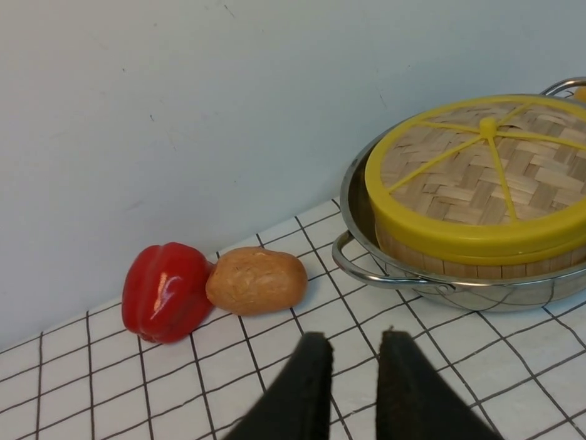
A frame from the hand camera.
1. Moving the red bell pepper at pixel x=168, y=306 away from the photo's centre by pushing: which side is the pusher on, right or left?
right
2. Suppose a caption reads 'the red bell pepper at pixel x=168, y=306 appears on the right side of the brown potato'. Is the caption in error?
yes
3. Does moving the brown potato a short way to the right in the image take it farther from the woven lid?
no
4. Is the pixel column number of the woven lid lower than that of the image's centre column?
no
